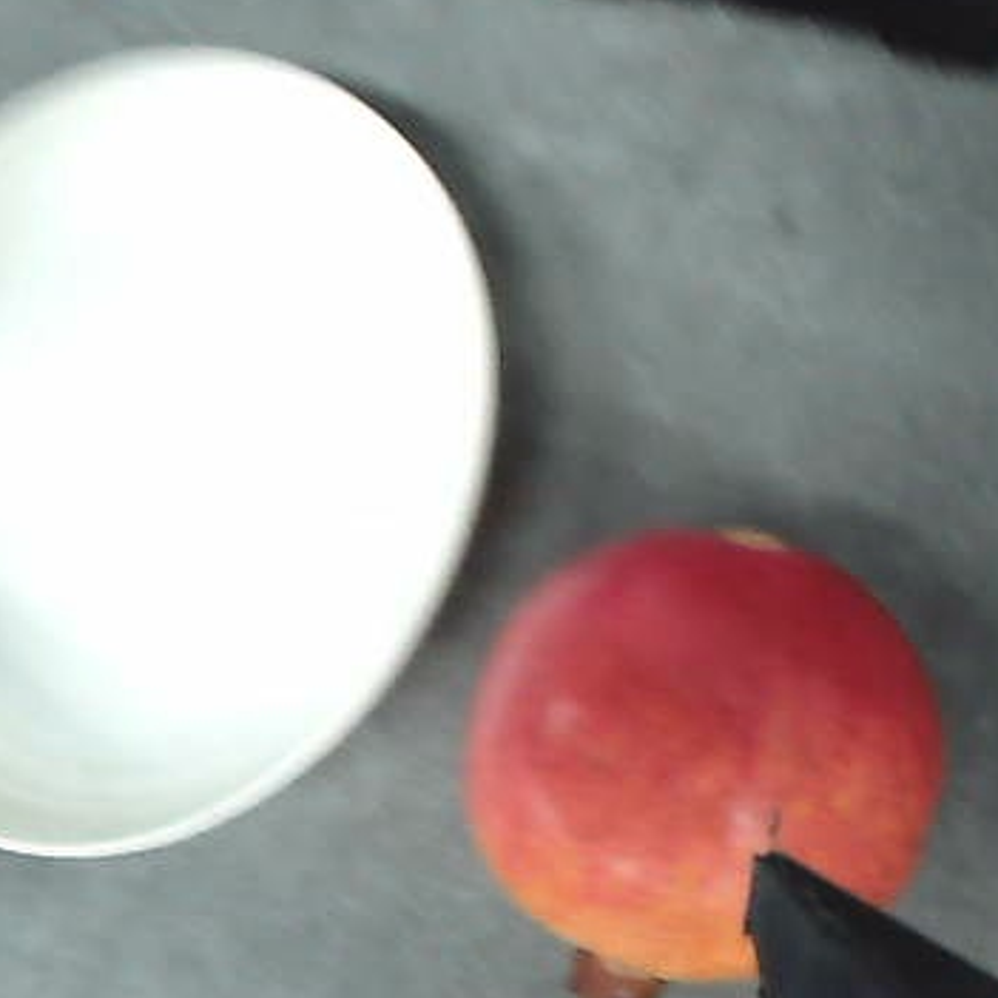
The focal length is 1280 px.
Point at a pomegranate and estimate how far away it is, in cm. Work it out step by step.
Position in the image: (698, 703)
Edges: (488, 858), (907, 640)
Size in the image = √((907 − 488)² + (858 − 640)²) = 472 px
Actual size ≈ 7.7 cm
Distance = focal length × actual size ÷ size in the image = 1280 × 7.7 ÷ 472 = 20.9 cm
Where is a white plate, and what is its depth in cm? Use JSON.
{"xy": [143, 410], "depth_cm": 34.2}
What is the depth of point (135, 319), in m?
0.35
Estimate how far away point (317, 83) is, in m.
0.31
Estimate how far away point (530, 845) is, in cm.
21.0
